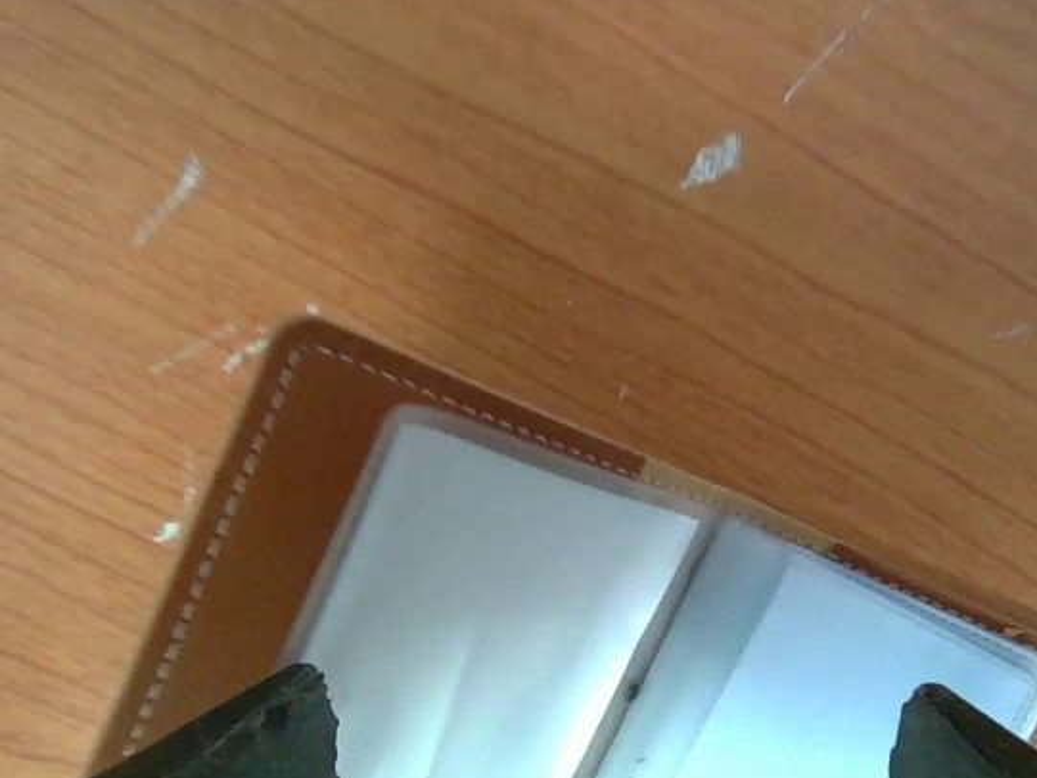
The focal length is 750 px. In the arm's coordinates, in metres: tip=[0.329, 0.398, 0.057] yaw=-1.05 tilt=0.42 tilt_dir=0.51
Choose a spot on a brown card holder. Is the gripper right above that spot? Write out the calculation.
Brown card holder: pixel (330, 386)
Where the gripper would land: (624, 627)
Gap right in the image ~ -0.053 m
Gap up in the image ~ 0.043 m
Image right, in the arm's axes = (cos(yaw), sin(yaw)) = (cos(-1.05), sin(-1.05)) = (0.498, -0.867)
Image up, in the arm's axes = (-sin(yaw), cos(yaw)) = (0.867, 0.498)
Move = gap right * image right + gap up * image up = -0.053 * (0.498, -0.867) + 0.043 * (0.867, 0.498) = (0.011, 0.067) m
New position = tip + move = (0.329, 0.398) + (0.011, 0.067) = (0.340, 0.465) m
Length of the move = sqrt(0.011**2 + 0.067**2) = 0.068 m
Lined up (within 0.02 m)? 0.068 >= 0.02, so no
